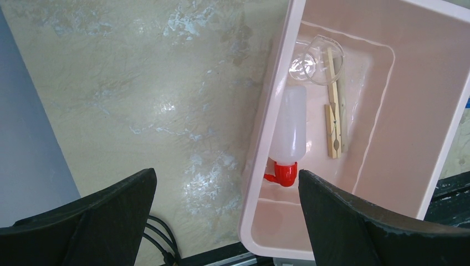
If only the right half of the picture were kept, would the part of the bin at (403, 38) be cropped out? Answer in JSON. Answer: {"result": "no"}
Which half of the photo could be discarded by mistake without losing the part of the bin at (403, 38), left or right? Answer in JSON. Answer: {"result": "left"}
